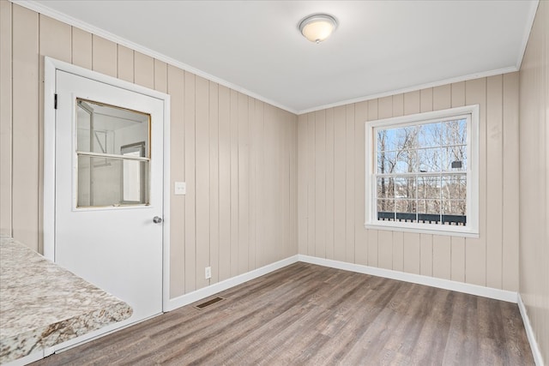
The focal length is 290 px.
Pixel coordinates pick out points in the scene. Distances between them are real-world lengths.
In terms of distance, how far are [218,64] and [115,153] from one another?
1.41 metres

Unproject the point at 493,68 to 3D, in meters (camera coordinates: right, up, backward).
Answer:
(2.41, 1.27, -3.18)

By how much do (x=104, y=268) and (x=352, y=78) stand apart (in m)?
3.31

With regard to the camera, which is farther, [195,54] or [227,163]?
[227,163]

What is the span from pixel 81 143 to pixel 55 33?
85 cm

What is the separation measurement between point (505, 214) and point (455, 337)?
1598mm

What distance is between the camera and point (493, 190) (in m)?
3.27

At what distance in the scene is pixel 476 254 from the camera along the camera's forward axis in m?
3.37

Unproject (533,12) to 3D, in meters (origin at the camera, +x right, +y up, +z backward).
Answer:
(1.95, 1.28, -2.17)

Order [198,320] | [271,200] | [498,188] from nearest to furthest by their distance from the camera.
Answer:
[198,320] → [498,188] → [271,200]

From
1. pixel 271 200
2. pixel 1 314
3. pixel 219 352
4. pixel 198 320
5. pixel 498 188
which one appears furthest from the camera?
pixel 271 200

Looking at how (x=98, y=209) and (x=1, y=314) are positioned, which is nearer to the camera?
(x=1, y=314)

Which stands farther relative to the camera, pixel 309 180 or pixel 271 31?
pixel 309 180

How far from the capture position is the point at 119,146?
2.62 m

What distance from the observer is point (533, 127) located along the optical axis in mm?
2287

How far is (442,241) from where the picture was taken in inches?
142

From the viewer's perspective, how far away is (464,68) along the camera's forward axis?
3.20m

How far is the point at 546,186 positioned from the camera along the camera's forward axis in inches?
70.5

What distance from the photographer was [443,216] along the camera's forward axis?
3684mm

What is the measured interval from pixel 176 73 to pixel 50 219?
1.81 m

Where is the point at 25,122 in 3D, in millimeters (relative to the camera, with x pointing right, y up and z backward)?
(-1796, 439, -2082)

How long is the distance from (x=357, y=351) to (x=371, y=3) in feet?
8.62

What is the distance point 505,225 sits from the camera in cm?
320
